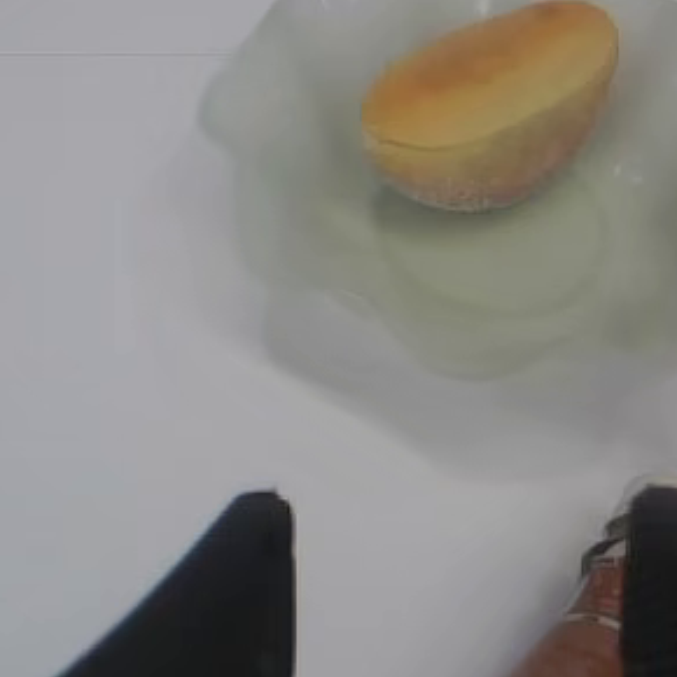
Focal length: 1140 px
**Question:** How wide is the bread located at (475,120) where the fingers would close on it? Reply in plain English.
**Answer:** A gripper closing on the bread located at (475,120) needs an opening of about 6.6 centimeters.

